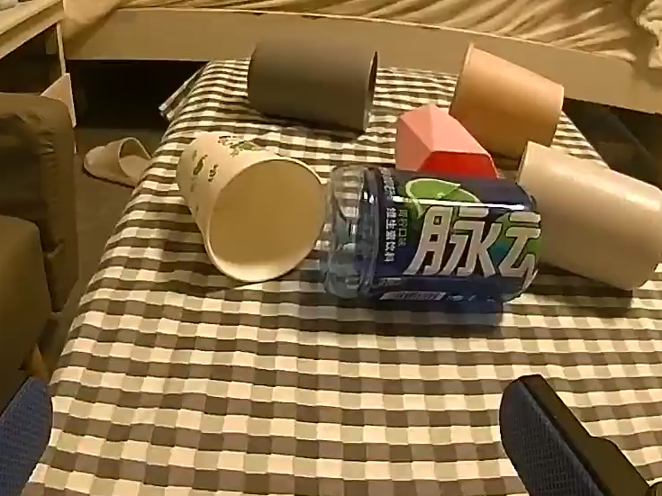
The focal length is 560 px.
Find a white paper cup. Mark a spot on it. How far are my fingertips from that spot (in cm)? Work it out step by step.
Where the fingertips would meet: pixel (273, 366), depth: about 13.1 cm
White paper cup: pixel (257, 203), depth: about 28.7 cm
Ahead = object depth - fingertip depth = 28.7 - 13.1 = 15.6 cm
Right of the fingertips: about -0.8 cm
Down from the fingertips: about -4.4 cm
Total distance = sqrt(ahead^2 + right^2 + down^2) = sqrt(15.6^2 + (-0.8)^2 + (-4.4)^2) = 16.2 cm
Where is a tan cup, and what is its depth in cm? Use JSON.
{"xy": [507, 106], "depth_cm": 39.5}
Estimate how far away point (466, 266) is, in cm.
25.8
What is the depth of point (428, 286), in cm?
26.6
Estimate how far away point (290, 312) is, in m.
0.286
